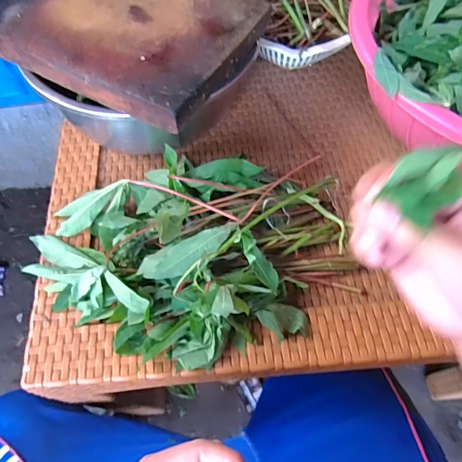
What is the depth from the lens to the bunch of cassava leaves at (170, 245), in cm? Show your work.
Opposite edges: (23, 268), (358, 266)
Physical size across the view ≈ 38.6 cm
Size in the image = √((358 - 23)² + (268 - 266)²) = 335 px
Focal length ≈ 400 px
Distance = focal length × physical size / size in the image = 400 × 38.6 / 335 = 46.1 cm
